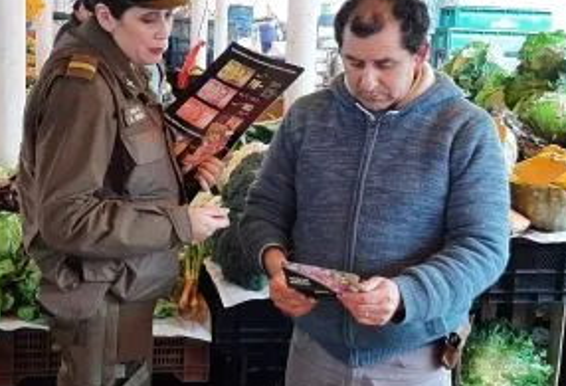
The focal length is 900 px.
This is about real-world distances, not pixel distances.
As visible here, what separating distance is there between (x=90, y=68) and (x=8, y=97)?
2767mm

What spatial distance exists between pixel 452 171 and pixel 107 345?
1.02 meters

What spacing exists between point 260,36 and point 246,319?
14.9m

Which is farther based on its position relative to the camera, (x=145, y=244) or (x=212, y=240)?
(x=212, y=240)

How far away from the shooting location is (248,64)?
101 inches

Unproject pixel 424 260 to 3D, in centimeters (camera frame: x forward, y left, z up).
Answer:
(220, -34, -16)

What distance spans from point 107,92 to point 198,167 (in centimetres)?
42

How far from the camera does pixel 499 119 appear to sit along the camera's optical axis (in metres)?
4.21

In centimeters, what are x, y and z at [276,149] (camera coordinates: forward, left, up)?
(241, 2, 12)

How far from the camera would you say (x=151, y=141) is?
236 cm

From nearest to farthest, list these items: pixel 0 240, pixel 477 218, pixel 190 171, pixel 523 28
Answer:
pixel 477 218 → pixel 190 171 → pixel 0 240 → pixel 523 28

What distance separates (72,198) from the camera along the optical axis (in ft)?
7.05

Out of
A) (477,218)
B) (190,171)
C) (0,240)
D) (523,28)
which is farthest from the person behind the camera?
(523,28)

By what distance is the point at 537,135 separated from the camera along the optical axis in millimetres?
4328

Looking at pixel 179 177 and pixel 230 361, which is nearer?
pixel 179 177

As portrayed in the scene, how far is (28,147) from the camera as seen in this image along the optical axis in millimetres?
2324

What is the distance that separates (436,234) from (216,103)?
2.38 feet

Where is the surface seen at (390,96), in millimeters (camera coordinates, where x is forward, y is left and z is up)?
(2143, -251, 229)

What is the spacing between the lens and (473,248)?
7.01 ft

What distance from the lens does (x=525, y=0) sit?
11.5m

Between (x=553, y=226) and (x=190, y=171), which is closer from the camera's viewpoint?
(x=190, y=171)

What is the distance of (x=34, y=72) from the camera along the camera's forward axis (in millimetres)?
8123

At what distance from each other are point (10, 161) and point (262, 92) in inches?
108
